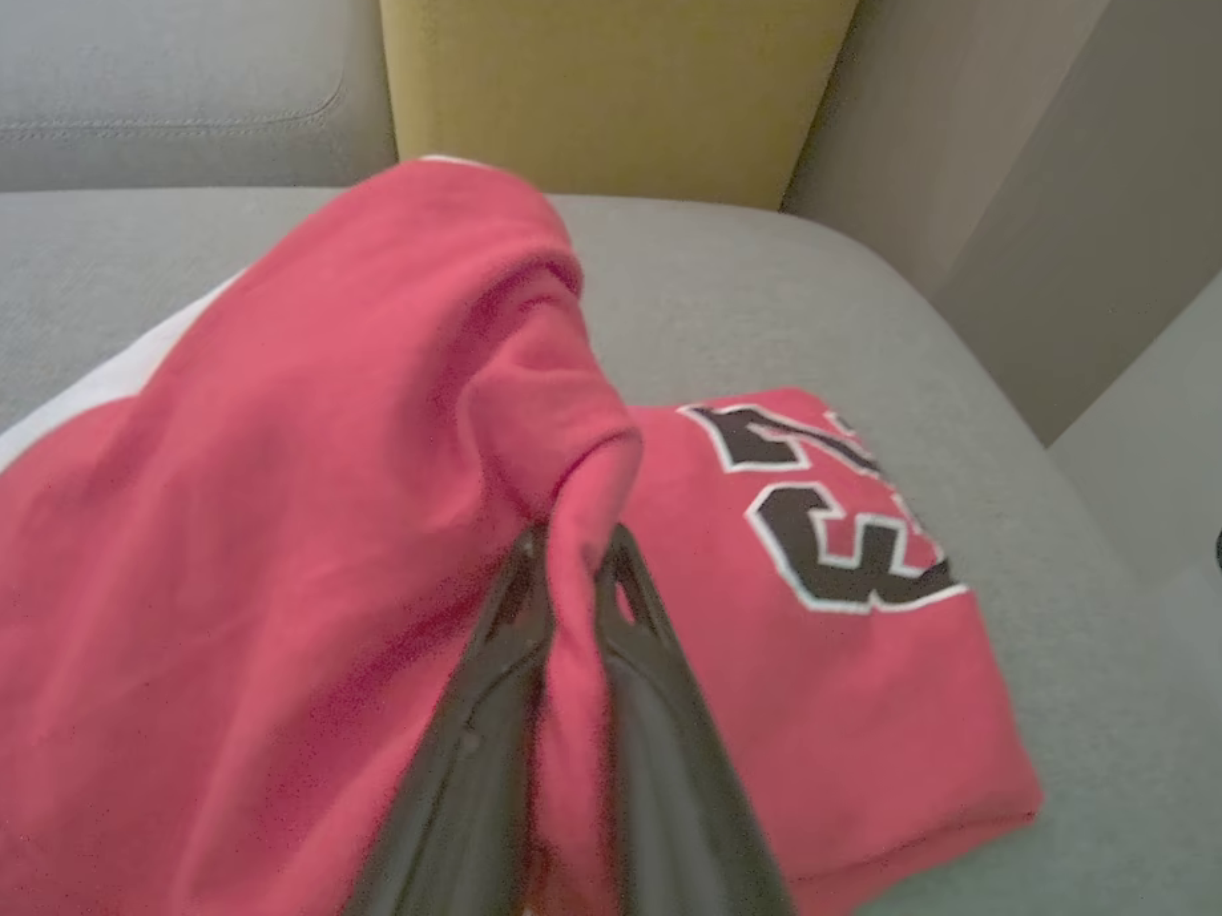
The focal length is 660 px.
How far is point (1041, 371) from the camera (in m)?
0.496
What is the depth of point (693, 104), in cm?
44.7
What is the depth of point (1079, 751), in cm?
20.9
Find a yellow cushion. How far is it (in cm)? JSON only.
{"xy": [620, 76], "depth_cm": 42.1}
